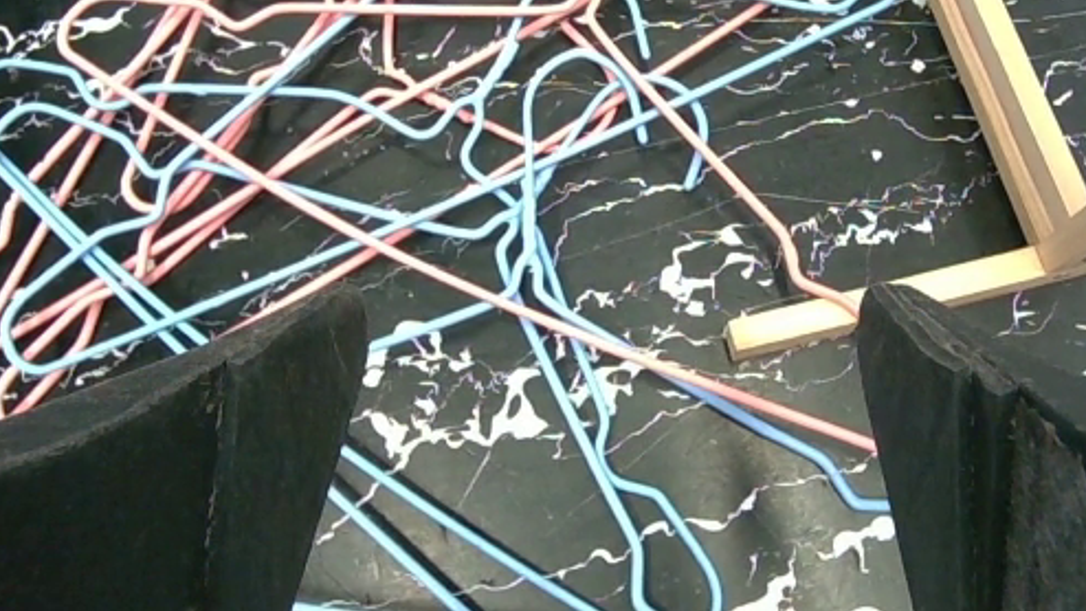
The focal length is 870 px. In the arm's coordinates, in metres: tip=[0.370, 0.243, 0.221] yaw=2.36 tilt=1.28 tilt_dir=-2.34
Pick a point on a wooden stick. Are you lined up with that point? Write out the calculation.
Wooden stick: at (1021, 128)
Spot straight below the gripper: (644, 445)
Offset right in the image ≈ 0.149 m
Offset up in the image ≈ 0.113 m
Image right, in the arm's axes = (cos(yaw), sin(yaw)) = (cos(2.36), sin(2.36)) = (-0.710, 0.704)
Image up, in the arm's axes = (-sin(yaw), cos(yaw)) = (-0.704, -0.710)
Move = offset right × image right + offset up × image up = 0.149 × (-0.710, 0.704) + 0.113 × (-0.704, -0.710) = (-0.185, 0.025) m
Goal = tip + move = (0.370, 0.243) + (-0.185, 0.025) = (0.185, 0.268) m
Length of the move = √((-0.185)² + 0.025²) = 0.187 m
Lined up (within 0.02 m)? 0.187 ≥ 0.02, so no
